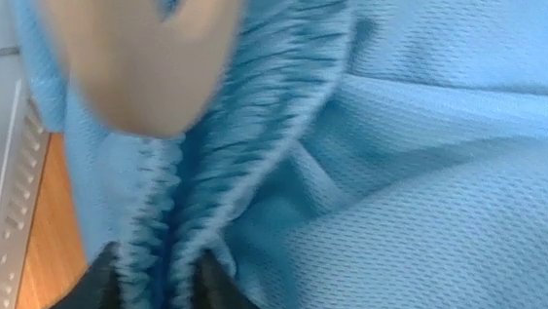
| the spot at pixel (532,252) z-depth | 16 centimetres |
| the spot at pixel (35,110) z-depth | 20 centimetres |
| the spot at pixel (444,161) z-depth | 17 centimetres |
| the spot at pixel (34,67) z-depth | 18 centimetres |
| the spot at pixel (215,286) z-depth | 12 centimetres |
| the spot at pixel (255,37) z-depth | 15 centimetres |
